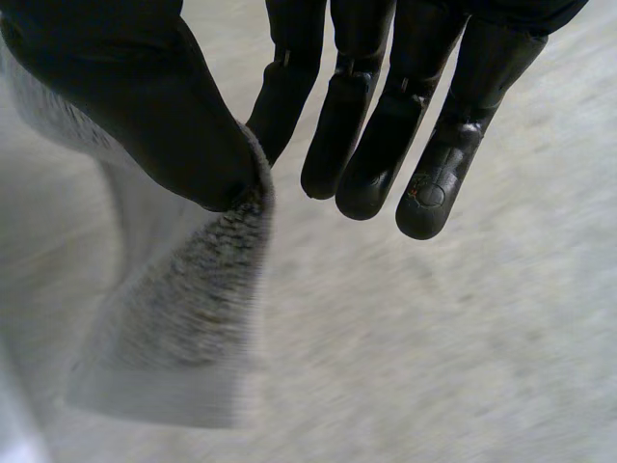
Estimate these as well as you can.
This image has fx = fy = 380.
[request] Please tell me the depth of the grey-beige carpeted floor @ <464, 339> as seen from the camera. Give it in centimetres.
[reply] 52.7
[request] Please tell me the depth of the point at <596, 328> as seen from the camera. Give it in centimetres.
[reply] 52.7
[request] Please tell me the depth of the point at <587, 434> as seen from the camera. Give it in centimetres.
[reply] 50.1
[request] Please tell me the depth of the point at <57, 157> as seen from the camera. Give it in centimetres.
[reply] 58.6
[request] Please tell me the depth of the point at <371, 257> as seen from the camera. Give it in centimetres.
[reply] 55.1
